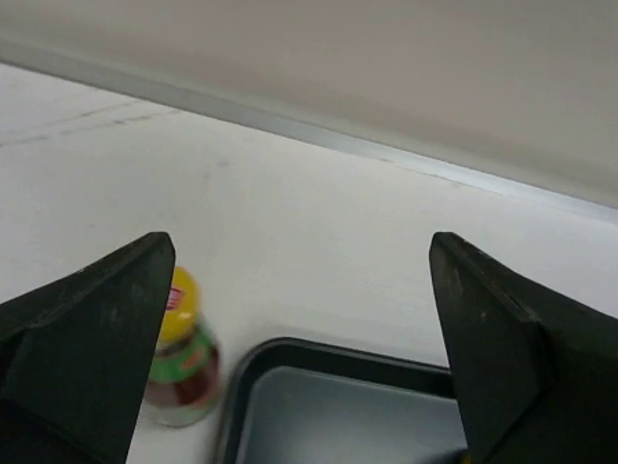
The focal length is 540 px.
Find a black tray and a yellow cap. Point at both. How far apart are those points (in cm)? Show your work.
Black tray: at (331, 427), depth ≈ 37.7 cm
Yellow cap: at (181, 310), depth ≈ 21.5 cm
Gap in the image plane ≈ 13.7 cm
Depth gap = 37.7 − 21.5 = 16.2 cm
Distance = √(gap in the image plane² + depth gap²) = √(13.7² + 16.2²) = 21.2 cm
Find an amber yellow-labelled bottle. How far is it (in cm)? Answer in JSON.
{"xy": [181, 392], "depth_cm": 27.4}
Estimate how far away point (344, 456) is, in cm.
36.9
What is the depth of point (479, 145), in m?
0.526
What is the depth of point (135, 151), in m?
0.466
